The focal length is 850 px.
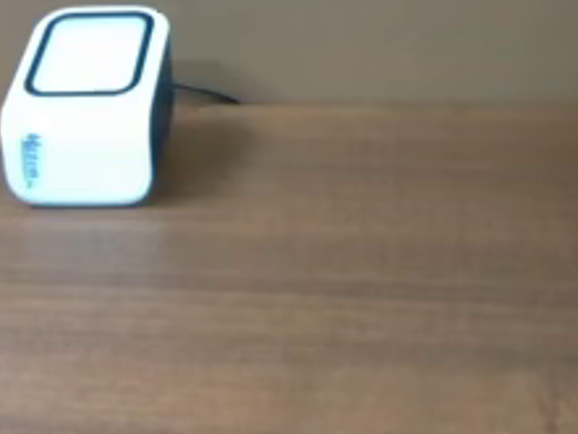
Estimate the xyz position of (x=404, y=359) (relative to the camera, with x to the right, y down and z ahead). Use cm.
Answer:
(5.2, 6.4, 38.8)

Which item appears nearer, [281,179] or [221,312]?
[221,312]

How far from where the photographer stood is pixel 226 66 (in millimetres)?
631

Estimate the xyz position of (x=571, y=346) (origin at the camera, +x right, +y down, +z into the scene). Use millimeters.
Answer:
(130, 59, 390)

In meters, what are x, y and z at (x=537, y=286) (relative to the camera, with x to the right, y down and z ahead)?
(0.127, 0.035, 0.431)

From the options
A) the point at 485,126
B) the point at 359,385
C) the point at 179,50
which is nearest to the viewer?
the point at 359,385

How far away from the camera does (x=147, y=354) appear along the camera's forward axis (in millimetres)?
401

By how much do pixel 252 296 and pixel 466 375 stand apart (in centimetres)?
11.6

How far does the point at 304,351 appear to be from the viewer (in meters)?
0.397

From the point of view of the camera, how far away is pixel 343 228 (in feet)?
1.599

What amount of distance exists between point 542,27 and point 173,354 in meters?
0.359

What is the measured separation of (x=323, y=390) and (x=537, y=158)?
254 mm

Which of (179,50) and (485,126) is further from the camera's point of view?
(179,50)

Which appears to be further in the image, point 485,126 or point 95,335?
point 485,126

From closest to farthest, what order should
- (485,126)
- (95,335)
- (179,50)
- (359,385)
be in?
(359,385) < (95,335) < (485,126) < (179,50)

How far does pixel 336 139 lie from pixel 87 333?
238 mm

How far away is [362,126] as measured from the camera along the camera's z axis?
59.8 centimetres

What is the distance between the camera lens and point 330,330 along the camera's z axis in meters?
0.409

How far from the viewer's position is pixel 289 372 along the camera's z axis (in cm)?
38.5

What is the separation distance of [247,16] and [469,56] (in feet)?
0.539

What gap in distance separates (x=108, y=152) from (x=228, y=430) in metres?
0.207

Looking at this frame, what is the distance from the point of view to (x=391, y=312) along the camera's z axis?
16.48 inches

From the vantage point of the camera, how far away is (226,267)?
0.460 metres
